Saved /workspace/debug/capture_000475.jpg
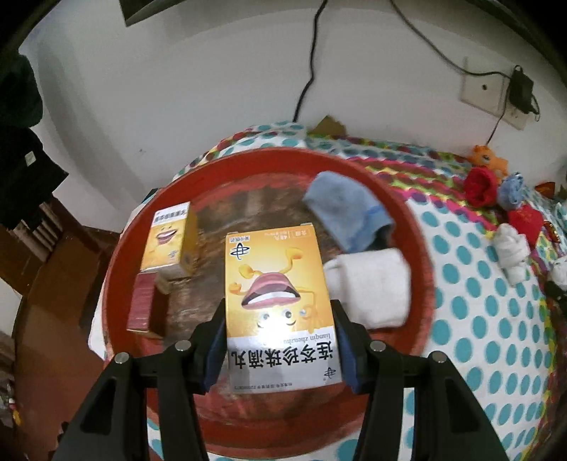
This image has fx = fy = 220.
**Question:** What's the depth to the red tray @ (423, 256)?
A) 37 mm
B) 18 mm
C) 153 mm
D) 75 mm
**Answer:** C)

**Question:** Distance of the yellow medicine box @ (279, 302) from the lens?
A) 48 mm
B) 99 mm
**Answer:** B)

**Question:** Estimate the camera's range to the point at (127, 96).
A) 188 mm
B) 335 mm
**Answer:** B)

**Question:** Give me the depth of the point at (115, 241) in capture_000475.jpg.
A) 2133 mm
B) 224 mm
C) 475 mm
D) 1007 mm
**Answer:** D)

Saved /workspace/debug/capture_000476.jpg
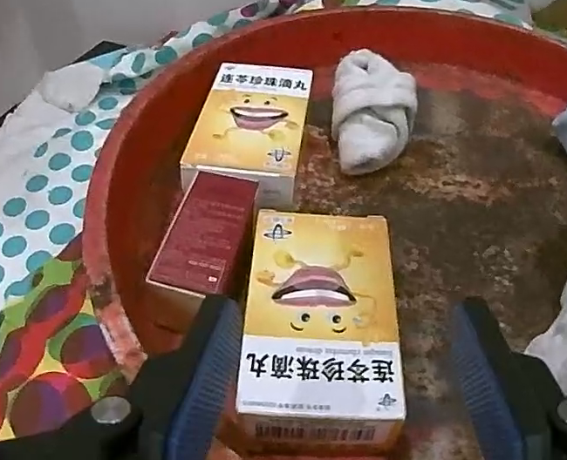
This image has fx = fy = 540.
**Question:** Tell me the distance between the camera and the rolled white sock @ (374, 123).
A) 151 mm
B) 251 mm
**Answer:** B)

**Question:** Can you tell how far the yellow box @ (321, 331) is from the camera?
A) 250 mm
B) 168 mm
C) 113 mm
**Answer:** B)

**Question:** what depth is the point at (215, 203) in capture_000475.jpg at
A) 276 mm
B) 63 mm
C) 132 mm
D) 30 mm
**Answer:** A)

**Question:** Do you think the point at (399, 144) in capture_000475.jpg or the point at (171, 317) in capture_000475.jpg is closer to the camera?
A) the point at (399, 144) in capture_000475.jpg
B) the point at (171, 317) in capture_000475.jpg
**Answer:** B)

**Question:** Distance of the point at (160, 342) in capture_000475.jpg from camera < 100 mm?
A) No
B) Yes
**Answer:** A)

